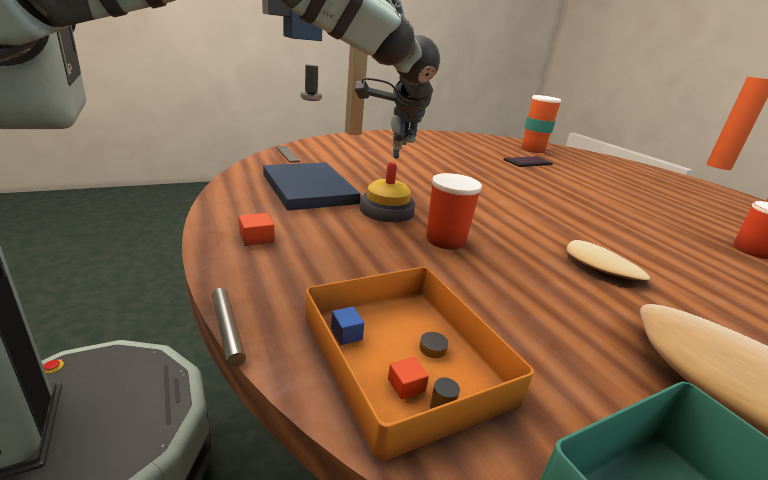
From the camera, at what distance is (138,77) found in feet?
8.131

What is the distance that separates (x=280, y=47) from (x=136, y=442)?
99.51 inches

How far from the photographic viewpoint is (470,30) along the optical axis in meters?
3.312

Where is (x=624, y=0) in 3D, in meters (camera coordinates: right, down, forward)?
(1.807, -1.799, 3.117)

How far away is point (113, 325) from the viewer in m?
1.558

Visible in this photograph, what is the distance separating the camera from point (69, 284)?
5.732 feet

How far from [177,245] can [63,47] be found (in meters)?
1.647

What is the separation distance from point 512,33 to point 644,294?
3.418 meters

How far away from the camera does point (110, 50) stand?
2363 mm

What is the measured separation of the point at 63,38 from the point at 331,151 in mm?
703

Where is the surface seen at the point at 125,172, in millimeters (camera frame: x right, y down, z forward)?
(-1666, -435, 2675)

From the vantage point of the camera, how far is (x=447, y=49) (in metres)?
3.297

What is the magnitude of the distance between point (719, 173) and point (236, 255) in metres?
3.215

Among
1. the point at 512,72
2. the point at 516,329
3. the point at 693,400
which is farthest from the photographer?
the point at 512,72

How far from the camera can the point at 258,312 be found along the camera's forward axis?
21.38 inches

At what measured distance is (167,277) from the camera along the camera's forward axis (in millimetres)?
1863

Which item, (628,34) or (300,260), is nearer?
(300,260)

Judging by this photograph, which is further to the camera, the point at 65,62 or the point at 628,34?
the point at 628,34

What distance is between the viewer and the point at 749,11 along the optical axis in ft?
8.132

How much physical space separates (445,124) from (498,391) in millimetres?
3432

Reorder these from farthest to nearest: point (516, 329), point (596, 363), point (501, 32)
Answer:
1. point (501, 32)
2. point (516, 329)
3. point (596, 363)

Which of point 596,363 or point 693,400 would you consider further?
point 596,363

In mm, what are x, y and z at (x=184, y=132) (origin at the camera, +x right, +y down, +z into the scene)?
(-1309, -706, 2723)
